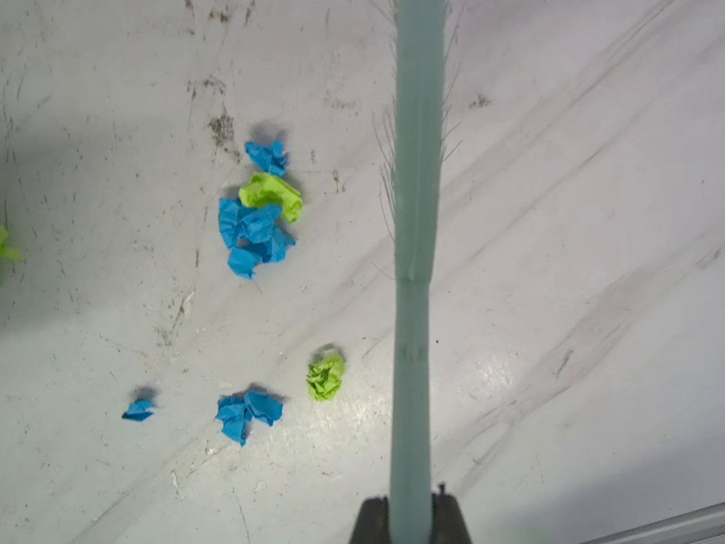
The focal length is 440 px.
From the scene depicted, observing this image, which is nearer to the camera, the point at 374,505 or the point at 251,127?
the point at 374,505

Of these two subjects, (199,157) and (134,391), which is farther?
(134,391)

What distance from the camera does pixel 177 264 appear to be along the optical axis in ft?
0.957

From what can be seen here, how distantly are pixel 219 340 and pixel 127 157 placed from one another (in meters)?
0.119

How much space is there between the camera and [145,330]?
0.988 feet

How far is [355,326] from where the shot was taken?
291mm

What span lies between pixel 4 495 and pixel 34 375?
0.290 ft

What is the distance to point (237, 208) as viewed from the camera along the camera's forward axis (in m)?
0.266

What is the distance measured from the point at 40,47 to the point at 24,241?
0.359 ft

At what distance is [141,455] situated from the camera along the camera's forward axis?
12.51 inches

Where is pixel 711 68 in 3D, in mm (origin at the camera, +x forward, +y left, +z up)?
(245, -212, 116)

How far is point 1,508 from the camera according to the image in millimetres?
332

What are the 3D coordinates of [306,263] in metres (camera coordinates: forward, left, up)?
(0.286, 0.034, 0.006)

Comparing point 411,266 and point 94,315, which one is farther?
point 94,315

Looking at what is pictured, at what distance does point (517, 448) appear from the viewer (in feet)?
0.976

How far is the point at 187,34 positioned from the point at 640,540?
0.439 metres

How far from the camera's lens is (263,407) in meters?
0.298
